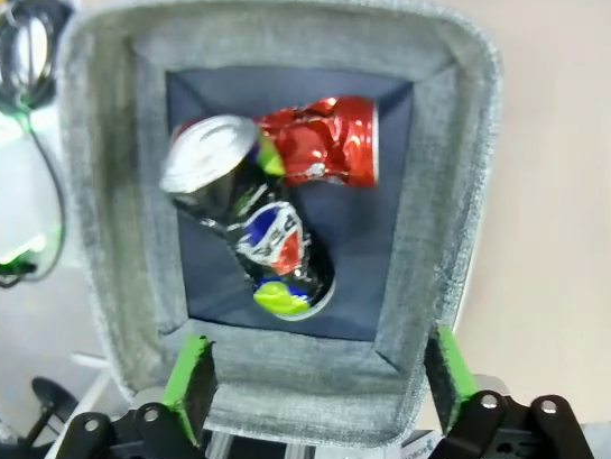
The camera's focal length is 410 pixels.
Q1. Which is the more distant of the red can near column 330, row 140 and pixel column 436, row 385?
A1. the red can near column 330, row 140

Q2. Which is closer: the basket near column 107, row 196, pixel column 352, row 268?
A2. the basket near column 107, row 196

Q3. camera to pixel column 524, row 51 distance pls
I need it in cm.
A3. 22.2 centimetres

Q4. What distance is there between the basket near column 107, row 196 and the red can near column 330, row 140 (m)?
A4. 0.146 metres

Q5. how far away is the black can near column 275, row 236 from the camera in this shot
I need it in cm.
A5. 23.6 centimetres

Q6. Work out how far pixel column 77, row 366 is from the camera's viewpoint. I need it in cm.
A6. 171.9 centimetres

